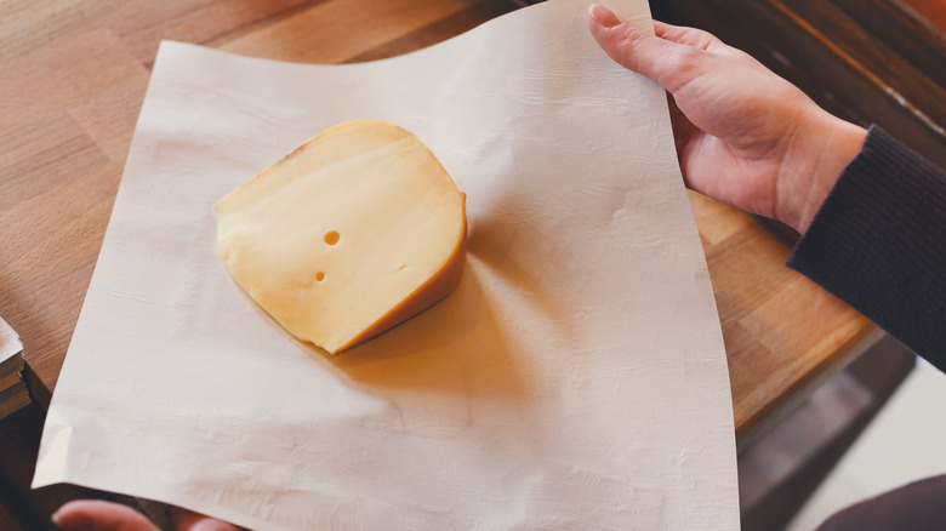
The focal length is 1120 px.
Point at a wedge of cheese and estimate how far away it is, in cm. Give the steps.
Position in the image: (347, 234)
Edge pixels: (228, 268), (463, 200)
Apparent size = √((463 - 228)² + (268 - 200)²) = 245 px
True size ≈ 13.0 cm
Depth = focal length · true size / apparent size = 1120 · 13.0 / 245 = 59.4 cm
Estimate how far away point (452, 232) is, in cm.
58.5
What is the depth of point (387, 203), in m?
0.602
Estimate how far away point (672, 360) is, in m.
0.571
